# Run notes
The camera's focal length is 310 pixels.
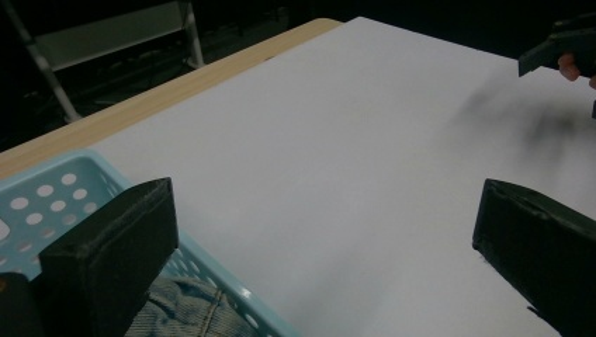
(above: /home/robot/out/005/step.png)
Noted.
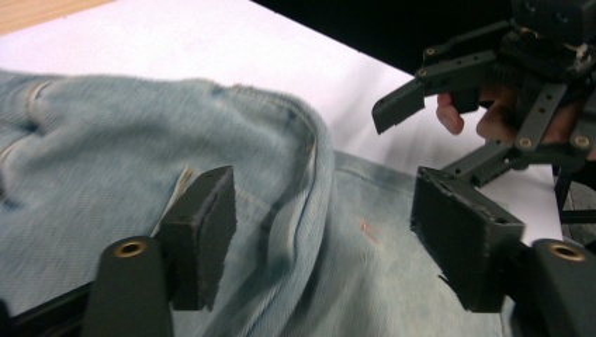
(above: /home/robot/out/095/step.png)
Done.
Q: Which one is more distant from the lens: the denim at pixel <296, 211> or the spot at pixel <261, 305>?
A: The denim at pixel <296, 211>
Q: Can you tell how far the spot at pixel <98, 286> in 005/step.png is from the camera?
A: 5.5 centimeters
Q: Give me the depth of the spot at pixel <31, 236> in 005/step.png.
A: 21.2 centimeters
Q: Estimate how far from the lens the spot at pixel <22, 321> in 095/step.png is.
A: 5.5 centimeters
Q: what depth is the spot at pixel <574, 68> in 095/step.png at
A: 16.3 centimeters
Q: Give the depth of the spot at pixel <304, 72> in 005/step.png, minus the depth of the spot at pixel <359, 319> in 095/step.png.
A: 30.0 centimeters
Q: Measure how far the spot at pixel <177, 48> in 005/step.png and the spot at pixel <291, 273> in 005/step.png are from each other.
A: 219.9 centimeters
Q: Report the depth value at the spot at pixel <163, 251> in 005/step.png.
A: 7.8 centimeters
